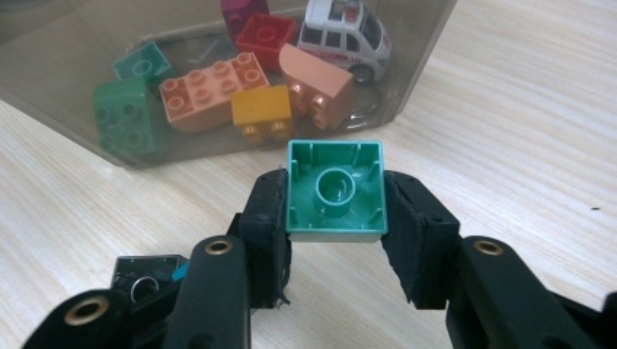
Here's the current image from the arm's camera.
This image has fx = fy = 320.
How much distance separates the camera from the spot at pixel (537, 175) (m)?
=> About 0.182 m
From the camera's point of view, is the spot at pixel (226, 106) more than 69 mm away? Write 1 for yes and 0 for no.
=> 1
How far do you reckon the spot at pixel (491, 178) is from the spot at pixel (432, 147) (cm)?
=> About 3.7 cm
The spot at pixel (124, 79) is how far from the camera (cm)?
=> About 12.6 cm
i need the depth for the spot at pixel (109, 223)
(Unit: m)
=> About 0.186 m
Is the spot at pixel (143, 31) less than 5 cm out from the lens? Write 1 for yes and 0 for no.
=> 0
